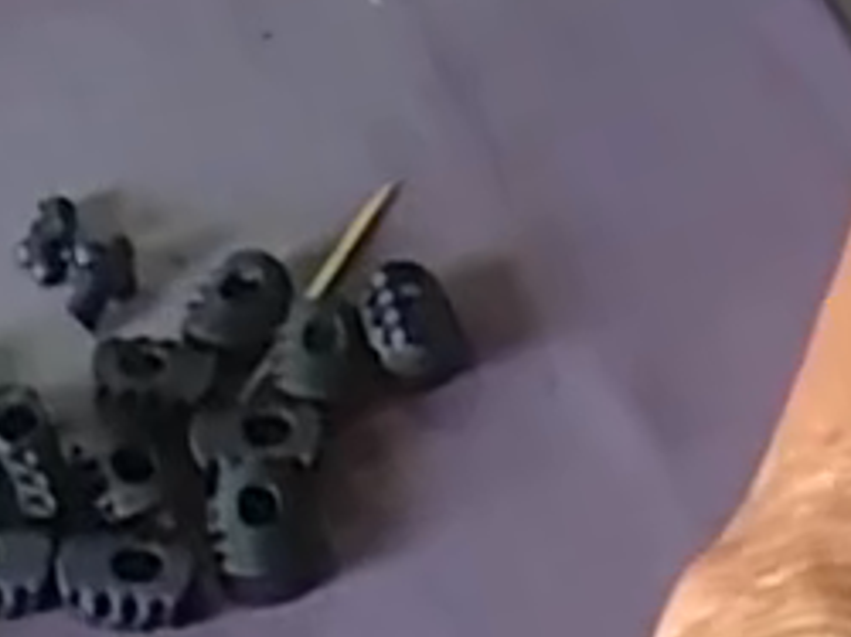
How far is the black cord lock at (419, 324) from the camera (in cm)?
34.7
